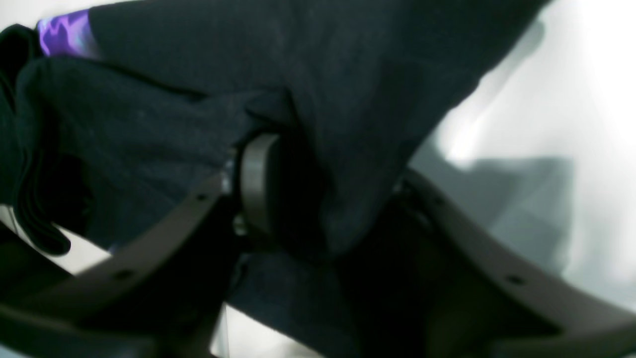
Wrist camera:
Along the camera's viewing axis, point (84, 249) is 0.230 m out.
